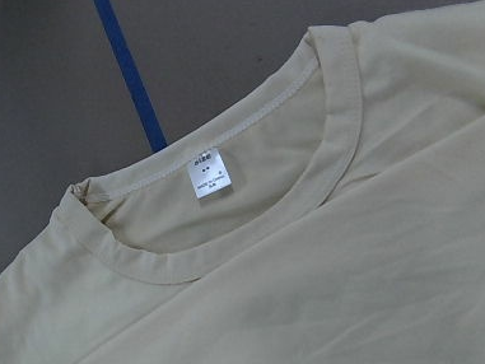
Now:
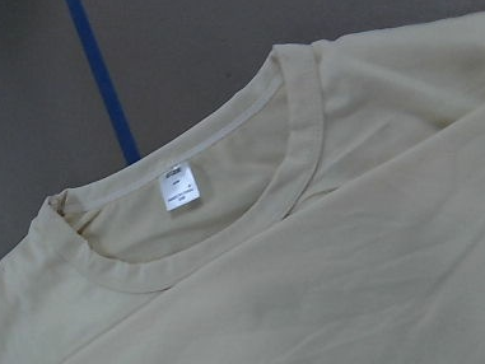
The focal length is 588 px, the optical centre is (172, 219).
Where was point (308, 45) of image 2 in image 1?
[345, 26]
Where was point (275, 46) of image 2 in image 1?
[310, 28]
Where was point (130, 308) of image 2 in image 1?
[157, 300]
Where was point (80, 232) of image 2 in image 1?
[104, 221]
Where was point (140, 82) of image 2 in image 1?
[168, 67]
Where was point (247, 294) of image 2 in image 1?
[282, 285]
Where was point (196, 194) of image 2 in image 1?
[227, 181]
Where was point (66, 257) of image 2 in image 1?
[89, 248]
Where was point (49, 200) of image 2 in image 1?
[71, 189]
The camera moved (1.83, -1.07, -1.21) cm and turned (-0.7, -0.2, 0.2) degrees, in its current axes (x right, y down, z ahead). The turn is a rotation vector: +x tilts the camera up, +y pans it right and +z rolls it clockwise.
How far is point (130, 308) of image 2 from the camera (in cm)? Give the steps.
Match in image 1: (157, 300)
Lens distortion: small
Corrected for the turn = (157, 300) rotated by (0.7, 0.2, -0.2) degrees = (159, 293)
Parallax in x = 159 - 130 = 29 px
Pixels from centre = 159 - 172 = -13 px
Depth = (focal length * move right - pixels from centre * move ahead) / parallax = (588 * 1.83 - (-13) * (-1.21)) / 29 = (1076.04 - 15.73) / 29 = 1060.31 / 29 = 36.6 cm
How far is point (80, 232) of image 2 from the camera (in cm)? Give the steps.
Match in image 1: (104, 221)
Lens distortion: small
Corrected for the turn = (104, 221) rotated by (0.7, 0.2, -0.2) degrees = (106, 214)
Parallax in x = 106 - 80 = 26 px
Pixels from centre = 106 - 172 = -66 px
Depth = (focal length * move right - pixels from centre * move ahead) / parallax = (588 * 1.83 - (-66) * (-1.21)) / 26 = (1076.04 - 79.86) / 26 = 996.18 / 26 = 38.3 cm
